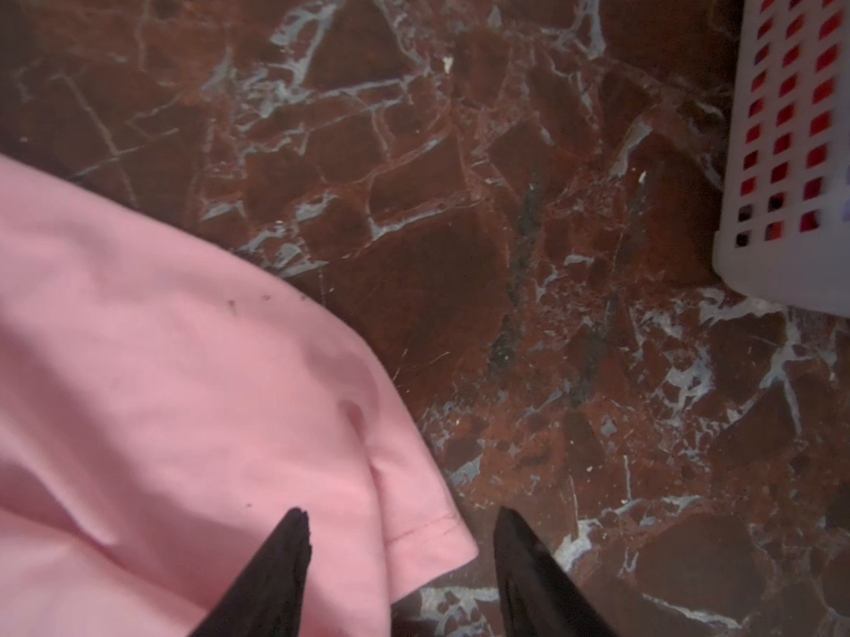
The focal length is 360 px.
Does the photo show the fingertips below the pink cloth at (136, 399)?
Yep.
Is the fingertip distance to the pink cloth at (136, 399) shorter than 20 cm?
Yep.
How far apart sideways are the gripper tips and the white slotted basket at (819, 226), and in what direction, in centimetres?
14.2 cm right.
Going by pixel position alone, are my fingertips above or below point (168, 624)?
Above.
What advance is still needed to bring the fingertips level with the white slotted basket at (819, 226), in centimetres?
5.7 cm.
